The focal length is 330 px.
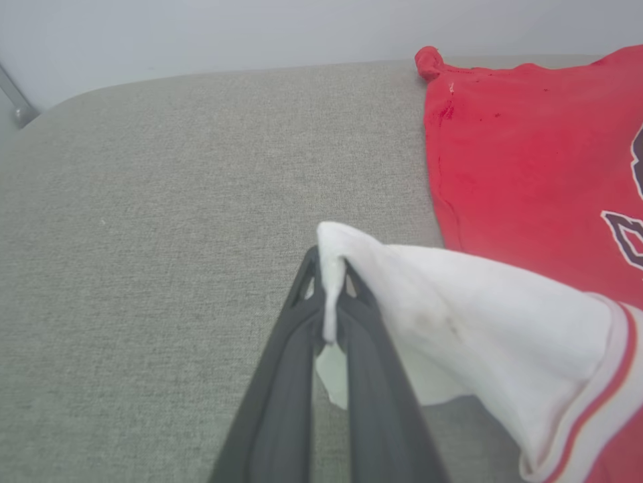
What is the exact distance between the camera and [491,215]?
193 mm

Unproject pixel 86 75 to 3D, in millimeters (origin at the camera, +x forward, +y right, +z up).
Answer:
(602, -429, 303)

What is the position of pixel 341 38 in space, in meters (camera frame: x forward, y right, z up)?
(0.525, 0.034, 0.337)

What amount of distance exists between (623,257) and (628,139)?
108 mm

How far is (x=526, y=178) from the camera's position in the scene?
208mm

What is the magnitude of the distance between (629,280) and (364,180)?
0.528ft

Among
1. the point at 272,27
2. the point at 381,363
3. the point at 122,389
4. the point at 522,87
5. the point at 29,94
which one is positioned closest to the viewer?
the point at 381,363

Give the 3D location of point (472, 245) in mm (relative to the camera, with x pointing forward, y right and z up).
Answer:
(178, 86, -2)

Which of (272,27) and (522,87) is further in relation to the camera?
(272,27)

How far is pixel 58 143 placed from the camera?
1.033 ft

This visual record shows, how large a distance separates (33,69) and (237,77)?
1.660ft

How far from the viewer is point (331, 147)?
0.824 ft

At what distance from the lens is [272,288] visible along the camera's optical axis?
0.594 ft

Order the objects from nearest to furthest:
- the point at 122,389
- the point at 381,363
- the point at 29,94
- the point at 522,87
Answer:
1. the point at 381,363
2. the point at 122,389
3. the point at 522,87
4. the point at 29,94

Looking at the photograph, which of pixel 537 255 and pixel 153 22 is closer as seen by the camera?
pixel 537 255

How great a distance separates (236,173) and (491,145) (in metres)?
0.191

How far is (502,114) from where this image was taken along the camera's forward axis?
25.3cm

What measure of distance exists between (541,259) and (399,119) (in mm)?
161

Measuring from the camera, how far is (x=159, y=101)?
0.343 m

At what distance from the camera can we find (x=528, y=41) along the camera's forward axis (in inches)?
19.84

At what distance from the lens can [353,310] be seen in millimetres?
76

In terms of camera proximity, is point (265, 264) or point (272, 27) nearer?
point (265, 264)

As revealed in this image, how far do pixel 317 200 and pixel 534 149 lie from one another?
0.162m
